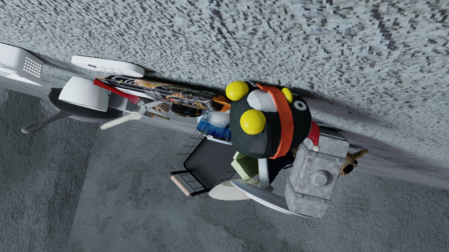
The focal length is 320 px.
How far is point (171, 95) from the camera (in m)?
0.556
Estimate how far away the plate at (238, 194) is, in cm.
93.5
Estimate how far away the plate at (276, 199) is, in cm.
76.5
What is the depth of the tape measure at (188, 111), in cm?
76.7
